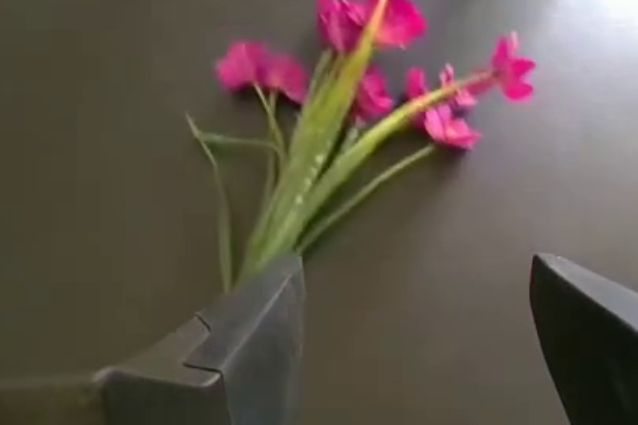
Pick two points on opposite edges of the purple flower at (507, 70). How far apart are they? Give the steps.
True span ~ 2.5 cm
Edge pixels: (494, 79), (528, 58)
Span in the image = sqrt((528 - 494)**2 + (79 - 58)**2) = 40 px
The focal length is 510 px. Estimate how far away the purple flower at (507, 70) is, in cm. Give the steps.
Depth = focal length * true span / span in the image = 510 * 2.5 / 40 = 31.9 cm
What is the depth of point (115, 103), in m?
0.28
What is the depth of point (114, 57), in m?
0.30
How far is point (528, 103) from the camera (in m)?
0.29
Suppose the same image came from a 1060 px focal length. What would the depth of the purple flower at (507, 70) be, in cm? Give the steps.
Depth = focal length * true span / span in the image = 1060 * 2.5 / 40 = 66.2 cm
